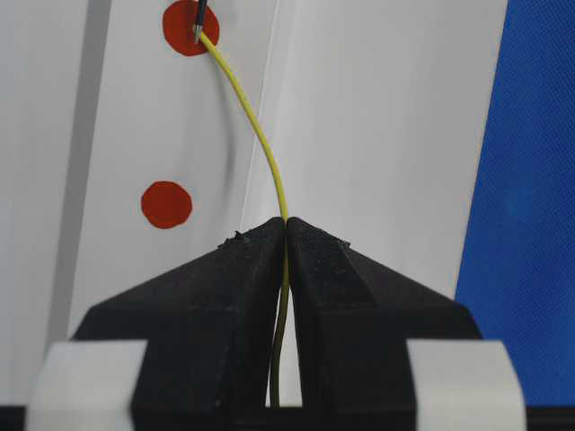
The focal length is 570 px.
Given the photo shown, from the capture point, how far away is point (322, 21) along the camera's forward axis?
20.4 cm

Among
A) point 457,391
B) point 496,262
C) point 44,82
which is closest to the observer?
point 457,391

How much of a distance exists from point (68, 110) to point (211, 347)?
15.1 cm

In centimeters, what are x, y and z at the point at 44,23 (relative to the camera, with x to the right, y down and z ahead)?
(-7.9, -6.3, 19.2)

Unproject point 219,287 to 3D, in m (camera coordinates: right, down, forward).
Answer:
(-0.009, 0.012, 0.088)

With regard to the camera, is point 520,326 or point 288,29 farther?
point 520,326

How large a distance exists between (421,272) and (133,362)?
0.168m

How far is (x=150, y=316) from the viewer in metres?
0.074

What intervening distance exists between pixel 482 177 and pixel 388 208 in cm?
4.0

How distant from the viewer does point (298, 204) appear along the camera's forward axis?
21.2cm

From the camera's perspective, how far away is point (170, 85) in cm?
18.7

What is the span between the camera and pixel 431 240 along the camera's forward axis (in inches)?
8.54

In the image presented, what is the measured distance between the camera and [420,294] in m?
0.086

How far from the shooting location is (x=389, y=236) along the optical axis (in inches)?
8.49

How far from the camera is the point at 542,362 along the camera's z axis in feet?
0.750

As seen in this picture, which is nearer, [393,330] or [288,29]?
[393,330]

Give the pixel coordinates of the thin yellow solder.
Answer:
(260, 135)
